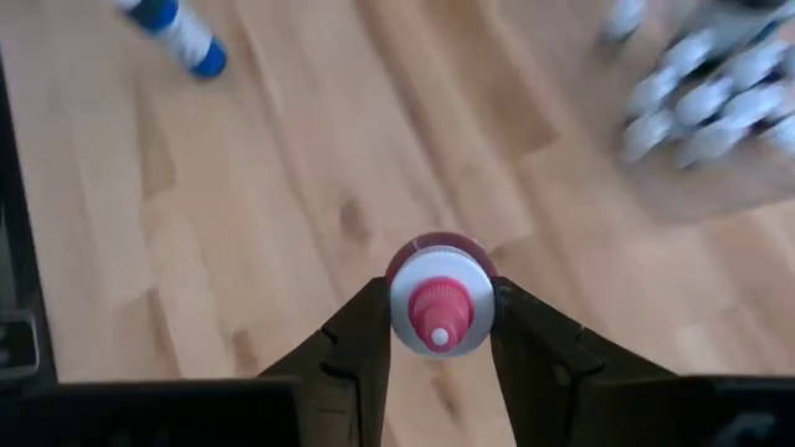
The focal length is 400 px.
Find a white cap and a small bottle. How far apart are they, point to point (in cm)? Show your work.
White cap: at (647, 132), depth ≈ 22.7 cm
Small bottle: at (440, 272), depth ≈ 9.5 cm
Gap across the image ≈ 14.5 cm
Depth gap = 22.7 - 9.5 = 13.2 cm
Distance = sqrt(gap across the image^2 + depth gap^2) = sqrt(14.5^2 + 13.2^2) = 19.6 cm
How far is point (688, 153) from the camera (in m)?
0.236
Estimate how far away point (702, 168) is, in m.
0.253
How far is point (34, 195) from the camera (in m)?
0.336
